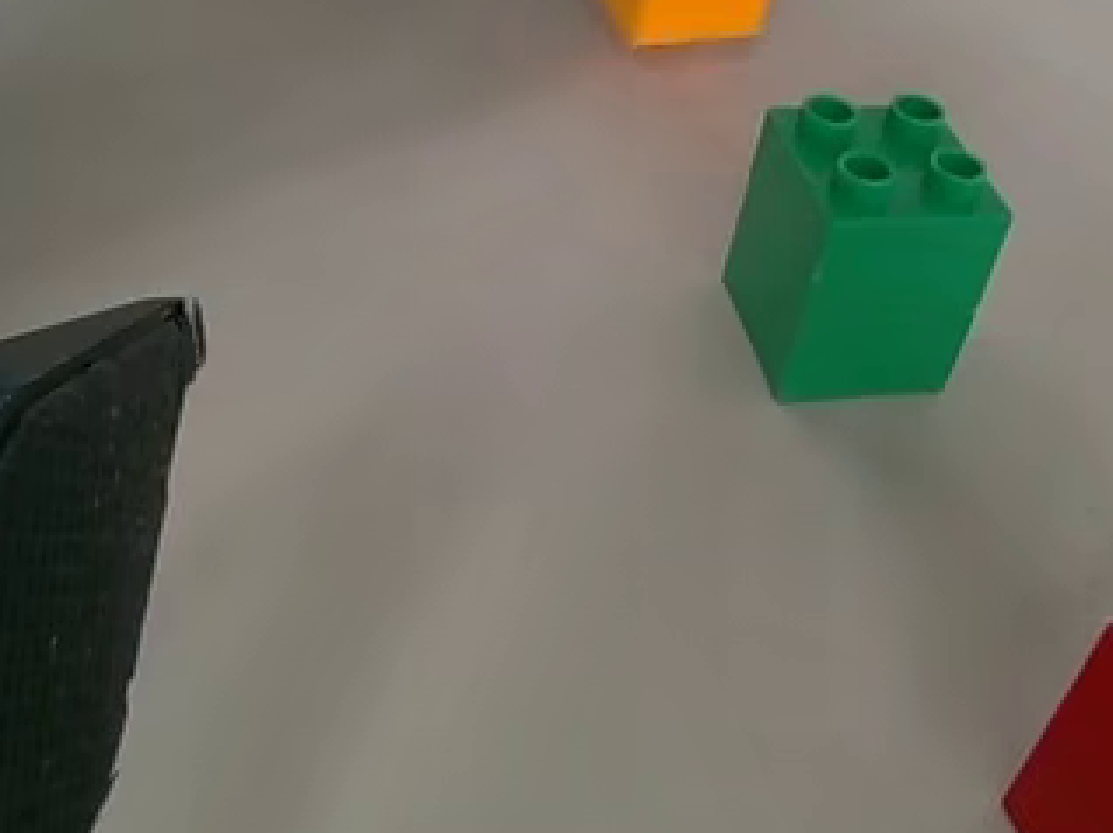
Can I get the width of the green cube at (873,225)?
A. 18 cm B. 9 cm C. 5 cm
C.
